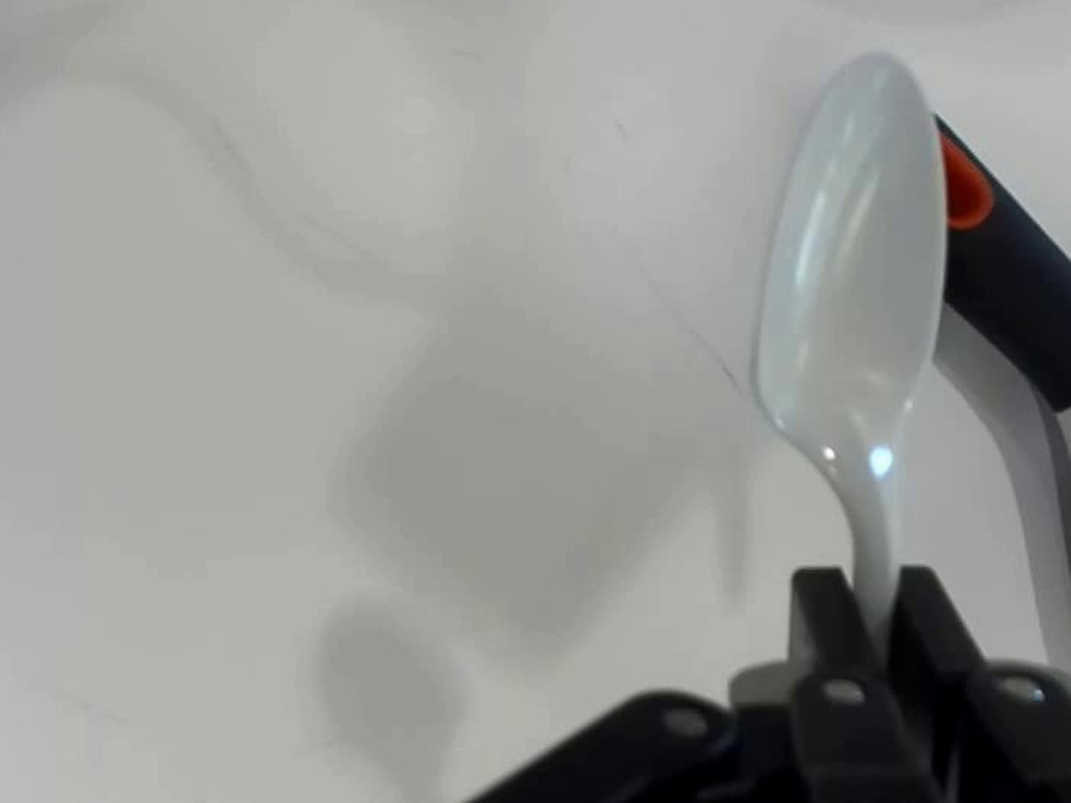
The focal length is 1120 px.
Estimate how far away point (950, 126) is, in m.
0.34
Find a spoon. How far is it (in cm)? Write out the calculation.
Position in the image: (849, 321)
Endpoints: (755, 335), (929, 363)
Apparent span = √((929 - 755)² + (363 - 335)²) = 176 px
Physical span ≈ 3.0 cm
Distance = focal length · physical span / apparent span = 1120 · 3.0 / 176 = 19.1 cm
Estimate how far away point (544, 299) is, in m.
0.30
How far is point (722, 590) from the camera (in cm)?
31.6
